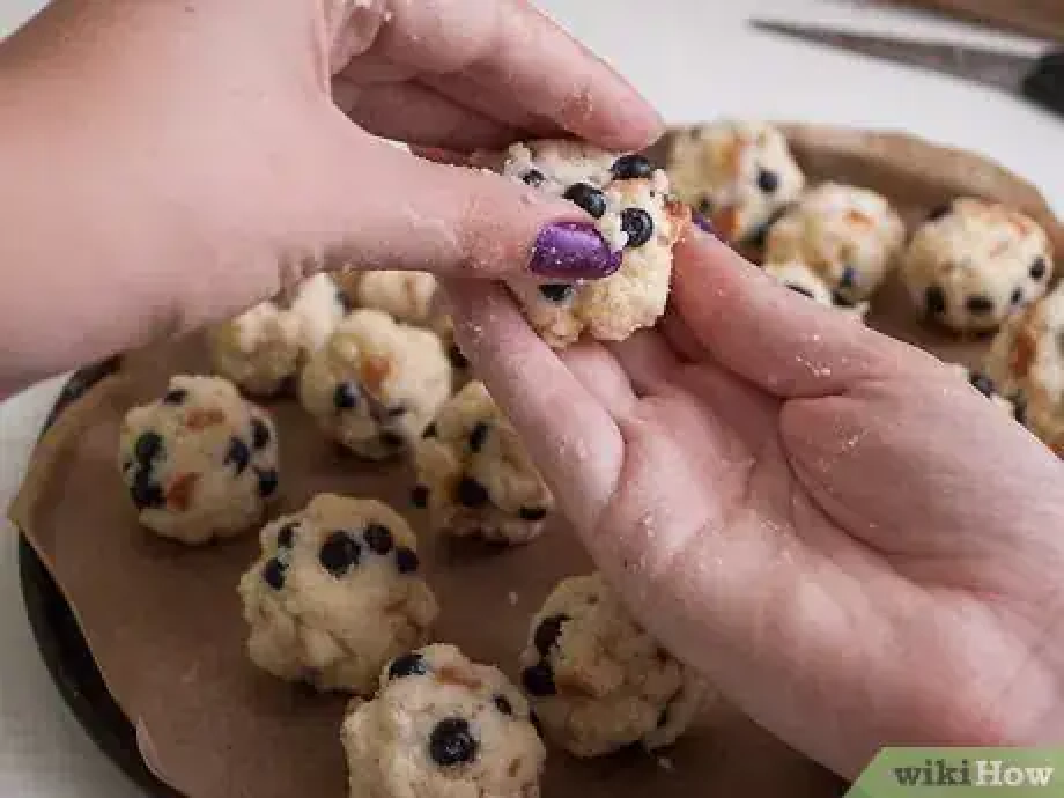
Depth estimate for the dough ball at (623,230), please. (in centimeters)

approx. 38.9 centimeters

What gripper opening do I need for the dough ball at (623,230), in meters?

approx. 0.035 meters

